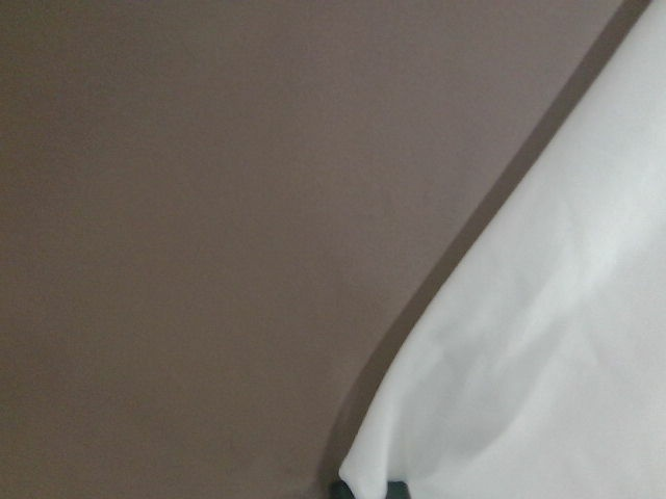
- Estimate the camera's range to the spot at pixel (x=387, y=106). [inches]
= 6.3
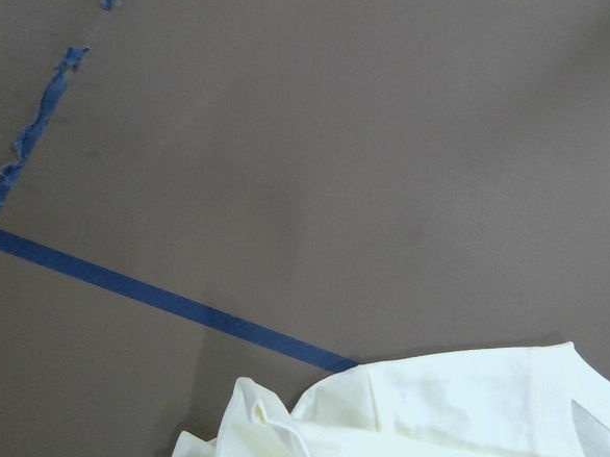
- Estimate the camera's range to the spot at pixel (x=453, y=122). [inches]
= 12.3
